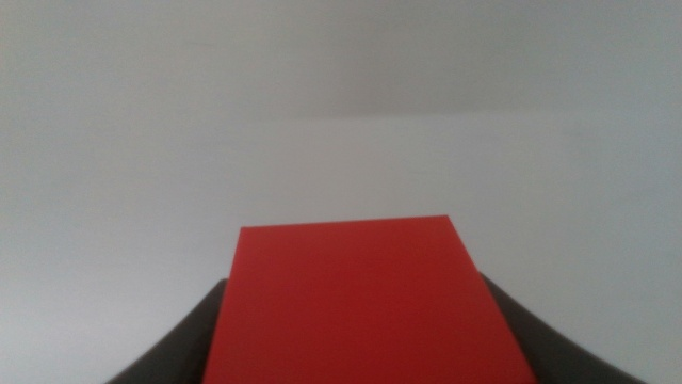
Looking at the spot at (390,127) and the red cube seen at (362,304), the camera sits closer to the red cube seen at (362,304).
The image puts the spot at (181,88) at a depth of 15.9 cm.
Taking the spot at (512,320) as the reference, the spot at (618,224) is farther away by 10.4 cm.
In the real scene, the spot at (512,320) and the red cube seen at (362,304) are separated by 2.9 cm, point to point.
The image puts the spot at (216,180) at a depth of 17.4 cm.
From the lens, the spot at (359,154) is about 17.5 cm away.
